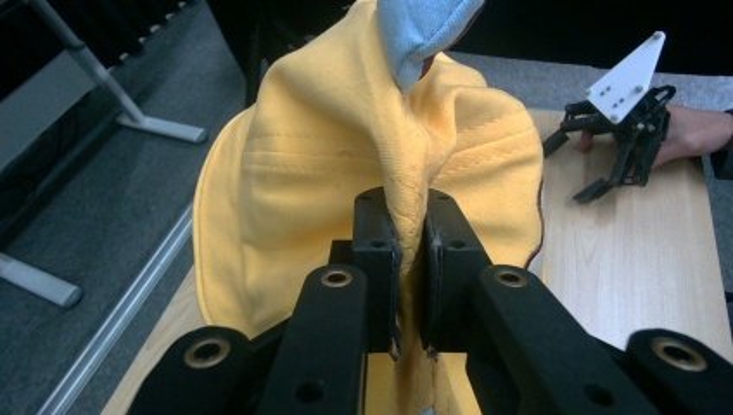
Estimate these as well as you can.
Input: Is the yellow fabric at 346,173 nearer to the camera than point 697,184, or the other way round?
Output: the yellow fabric at 346,173
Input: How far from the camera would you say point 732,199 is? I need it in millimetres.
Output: approx. 1143 mm
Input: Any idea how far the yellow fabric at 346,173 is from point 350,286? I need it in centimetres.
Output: approx. 6.5 cm
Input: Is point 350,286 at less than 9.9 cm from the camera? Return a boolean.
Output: true
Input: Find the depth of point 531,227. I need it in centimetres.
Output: approx. 14.3 cm
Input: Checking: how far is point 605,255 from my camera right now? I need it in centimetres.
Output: approx. 42.8 cm
